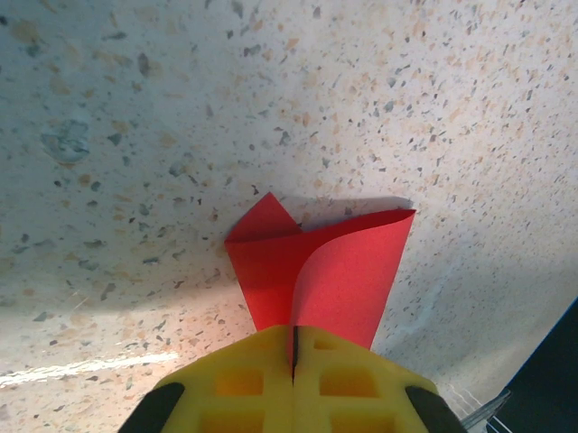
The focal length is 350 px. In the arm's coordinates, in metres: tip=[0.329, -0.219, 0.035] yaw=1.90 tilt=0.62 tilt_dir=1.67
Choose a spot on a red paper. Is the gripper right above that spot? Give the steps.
Red paper: pixel (326, 279)
Spot straight below the gripper: (267, 312)
Error right in the image ≈ 0.027 m
Error up in the image ≈ -0.006 m (measured parallel to the ground, though from here the point appears above the landing spot)
Image right, in the arm's axes = (cos(yaw), sin(yaw)) = (cos(1.90), sin(1.90)) = (-0.323, 0.946)
Image up, in the arm's axes = (-sin(yaw), cos(yaw)) = (-0.946, -0.323)
Move = error right × image right + error up × image up = 0.027 × (-0.323, 0.946) + (-0.006) × (-0.946, -0.323) = (-0.003, 0.027) m
Goal = tip + move = (0.329, -0.219) + (-0.003, 0.027) = (0.326, -0.192) m
Length of the move = √((-0.003)² + 0.027²) = 0.027 m
Lined up (within 0.02 m)? 0.027 ≥ 0.02, so no
